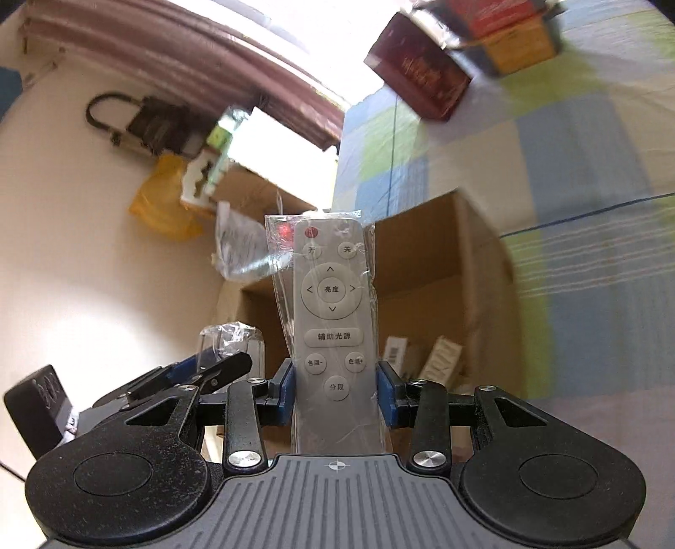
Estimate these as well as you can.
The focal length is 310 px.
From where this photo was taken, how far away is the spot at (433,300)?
Its depth is about 34.4 cm.

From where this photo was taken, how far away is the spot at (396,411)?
Its depth is about 9.4 cm.

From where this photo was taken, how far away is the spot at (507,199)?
Its depth is about 30.7 cm.

